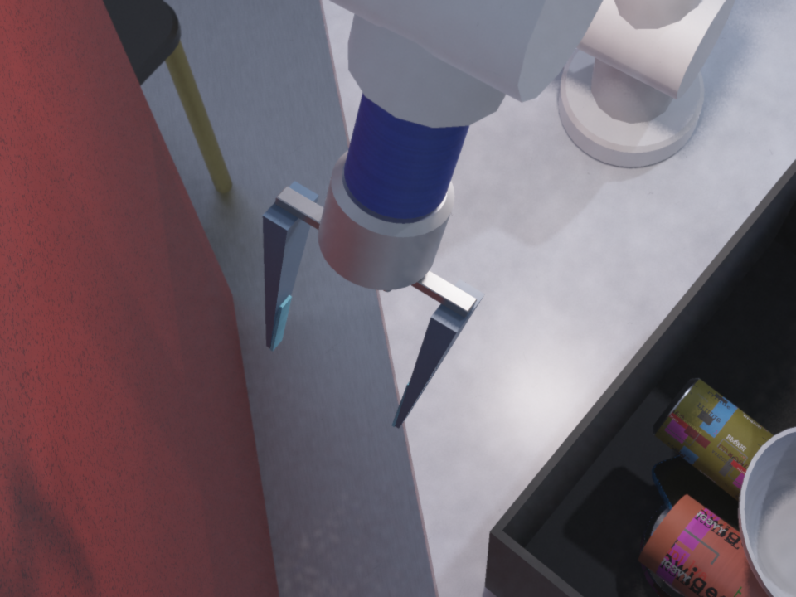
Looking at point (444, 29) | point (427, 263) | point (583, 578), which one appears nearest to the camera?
point (444, 29)

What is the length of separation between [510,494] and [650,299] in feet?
0.658

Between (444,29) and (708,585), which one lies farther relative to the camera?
(708,585)

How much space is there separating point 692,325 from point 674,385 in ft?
0.291

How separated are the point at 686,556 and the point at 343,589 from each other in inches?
41.46

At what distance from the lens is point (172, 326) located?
1384mm

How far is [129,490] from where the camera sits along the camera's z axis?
39.63 inches

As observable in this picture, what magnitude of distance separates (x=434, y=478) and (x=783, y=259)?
1.120 ft

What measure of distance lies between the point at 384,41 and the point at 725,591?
0.532 meters

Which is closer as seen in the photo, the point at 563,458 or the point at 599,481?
the point at 563,458

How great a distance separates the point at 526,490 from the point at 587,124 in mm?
403

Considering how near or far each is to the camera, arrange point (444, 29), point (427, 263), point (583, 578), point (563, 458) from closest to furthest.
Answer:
point (444, 29)
point (427, 263)
point (563, 458)
point (583, 578)

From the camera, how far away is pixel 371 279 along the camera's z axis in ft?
2.164

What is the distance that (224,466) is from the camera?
1.588 meters

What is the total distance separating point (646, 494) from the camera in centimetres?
108.4

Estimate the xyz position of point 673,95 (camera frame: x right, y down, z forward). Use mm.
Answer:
(211, -155, 1062)

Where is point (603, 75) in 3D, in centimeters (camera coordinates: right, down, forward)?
(16.5, -18.0, 112.0)

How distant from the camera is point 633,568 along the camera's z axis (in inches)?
41.91

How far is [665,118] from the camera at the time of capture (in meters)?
1.161

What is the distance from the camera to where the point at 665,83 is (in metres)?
1.048

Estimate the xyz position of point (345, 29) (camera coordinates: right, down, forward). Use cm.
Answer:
(-4.7, -24.1, 124.5)

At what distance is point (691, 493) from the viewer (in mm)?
1039
